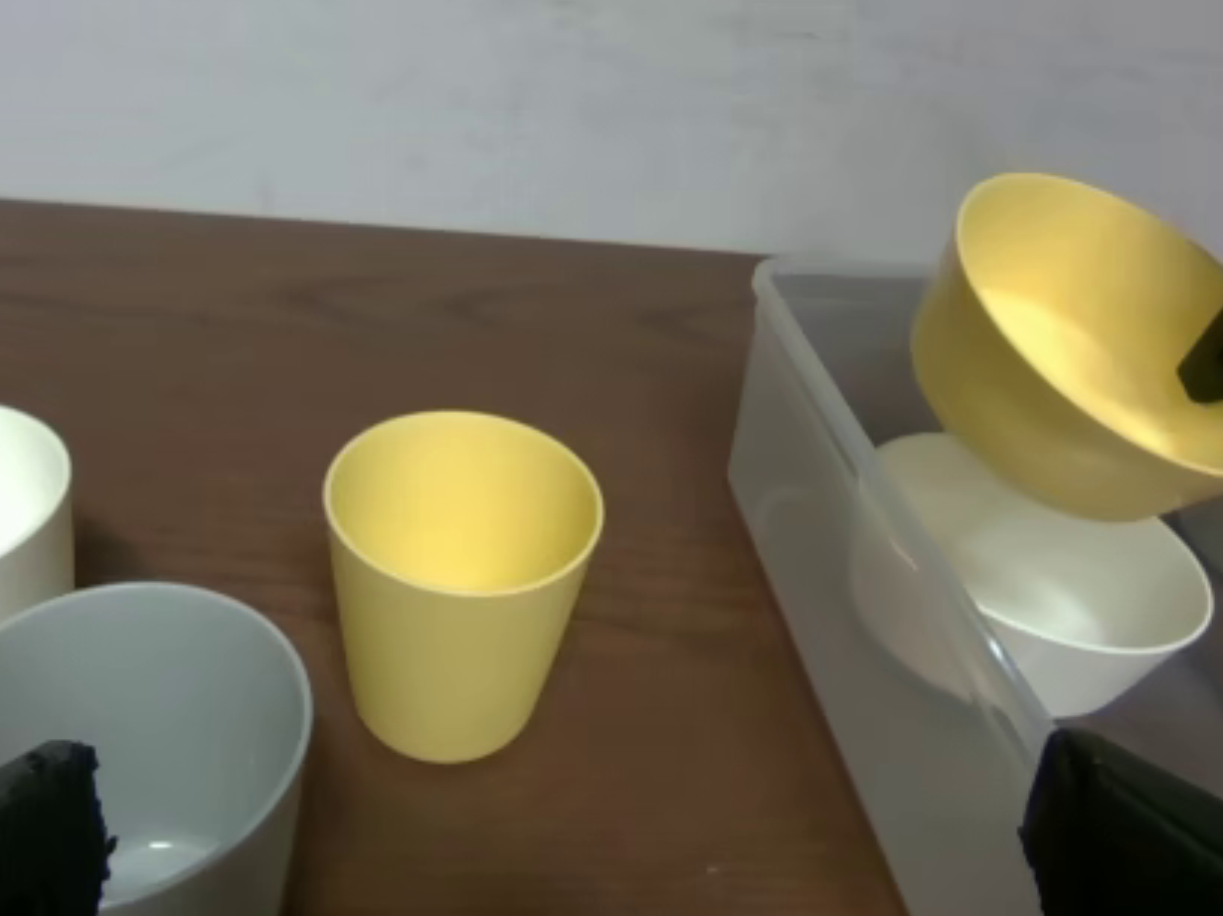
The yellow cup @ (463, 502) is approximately 6.3 cm in width.
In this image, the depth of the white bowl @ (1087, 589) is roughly 35.3 cm.
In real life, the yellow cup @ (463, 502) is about 10.2 cm long.
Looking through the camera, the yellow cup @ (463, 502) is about 30.2 cm away.
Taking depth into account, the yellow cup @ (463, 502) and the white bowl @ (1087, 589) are 23.3 cm apart.
